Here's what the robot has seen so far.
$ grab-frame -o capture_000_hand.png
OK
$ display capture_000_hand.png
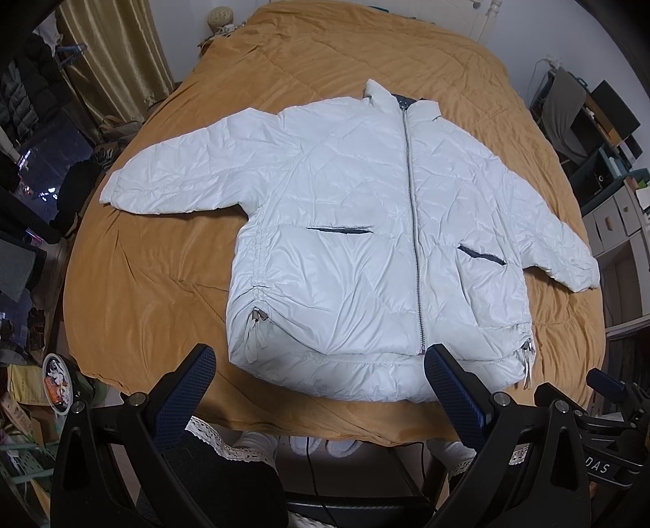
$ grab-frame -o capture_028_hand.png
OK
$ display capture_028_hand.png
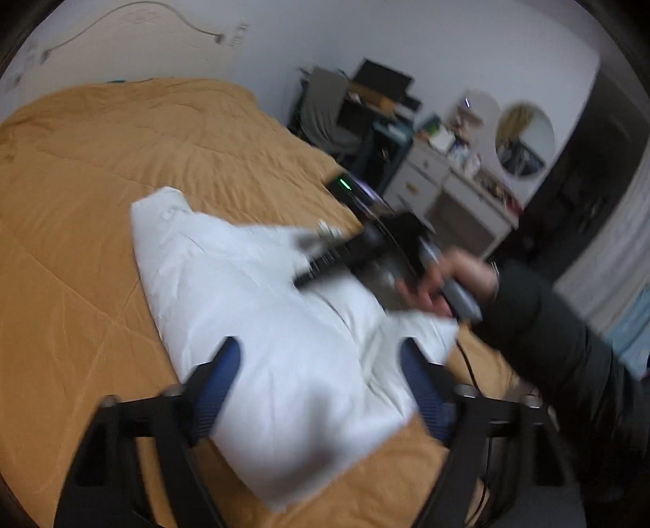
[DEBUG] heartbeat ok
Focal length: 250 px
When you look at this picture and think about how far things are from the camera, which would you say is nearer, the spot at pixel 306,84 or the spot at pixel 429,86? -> the spot at pixel 429,86
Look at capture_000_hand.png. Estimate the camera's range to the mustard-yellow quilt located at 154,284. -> 36.1 centimetres
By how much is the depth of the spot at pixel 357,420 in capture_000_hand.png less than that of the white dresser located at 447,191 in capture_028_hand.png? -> 115.7 centimetres
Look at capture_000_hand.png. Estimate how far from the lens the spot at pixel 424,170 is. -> 37.9 centimetres
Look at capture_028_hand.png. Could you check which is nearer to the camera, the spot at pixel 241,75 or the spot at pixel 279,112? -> the spot at pixel 241,75
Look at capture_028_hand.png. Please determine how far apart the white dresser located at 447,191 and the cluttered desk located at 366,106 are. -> 89.1 centimetres
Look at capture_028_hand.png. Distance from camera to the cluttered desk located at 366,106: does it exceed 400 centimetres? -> nope
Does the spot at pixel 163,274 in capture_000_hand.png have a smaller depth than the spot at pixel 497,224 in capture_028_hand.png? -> yep
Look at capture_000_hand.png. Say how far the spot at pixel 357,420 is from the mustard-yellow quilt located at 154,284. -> 39.0 centimetres
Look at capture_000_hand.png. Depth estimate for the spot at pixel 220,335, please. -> 34.2 centimetres
